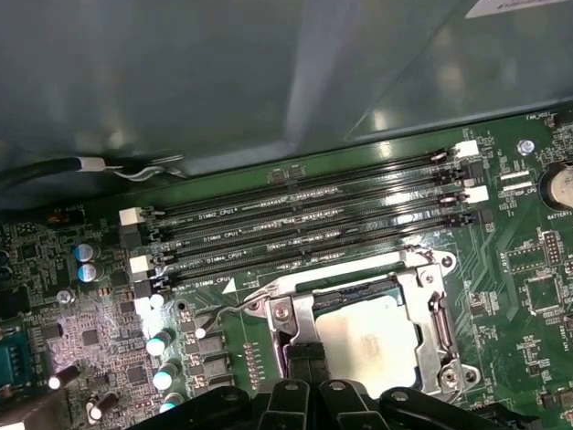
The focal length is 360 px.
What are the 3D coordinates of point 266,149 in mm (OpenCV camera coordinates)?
(-9, -29, 159)

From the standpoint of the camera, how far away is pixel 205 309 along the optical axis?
0.542ft

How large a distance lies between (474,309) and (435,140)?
0.273 ft

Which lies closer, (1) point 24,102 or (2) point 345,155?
(1) point 24,102

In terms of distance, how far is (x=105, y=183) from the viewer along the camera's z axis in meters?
0.149

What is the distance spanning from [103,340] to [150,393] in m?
0.032

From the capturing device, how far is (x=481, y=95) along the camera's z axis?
13.8 cm

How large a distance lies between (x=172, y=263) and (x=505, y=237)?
0.159 metres

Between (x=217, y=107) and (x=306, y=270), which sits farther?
(x=306, y=270)

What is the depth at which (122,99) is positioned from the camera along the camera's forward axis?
0.084 metres

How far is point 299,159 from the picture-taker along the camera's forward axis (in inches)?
6.70

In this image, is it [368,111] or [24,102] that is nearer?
[24,102]

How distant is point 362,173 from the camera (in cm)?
17.1

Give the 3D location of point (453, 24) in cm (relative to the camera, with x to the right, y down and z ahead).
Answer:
(3.4, -3.9, 7.4)

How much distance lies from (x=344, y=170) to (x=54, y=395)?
16.2 centimetres

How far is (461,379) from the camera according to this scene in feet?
0.544

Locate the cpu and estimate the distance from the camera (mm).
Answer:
(365, 340), 165 mm

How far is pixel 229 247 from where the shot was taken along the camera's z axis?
16.6 cm

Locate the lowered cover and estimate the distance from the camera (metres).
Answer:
(301,317), 0.162 metres
